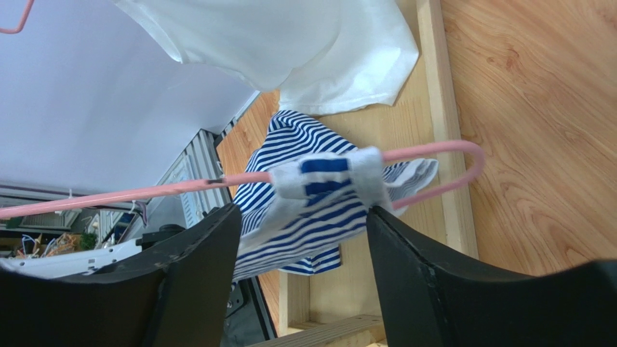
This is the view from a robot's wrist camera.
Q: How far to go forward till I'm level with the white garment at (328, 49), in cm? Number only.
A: 34.2
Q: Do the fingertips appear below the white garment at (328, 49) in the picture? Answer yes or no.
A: yes
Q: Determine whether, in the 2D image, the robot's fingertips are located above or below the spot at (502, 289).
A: above
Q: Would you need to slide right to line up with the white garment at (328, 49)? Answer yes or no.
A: yes
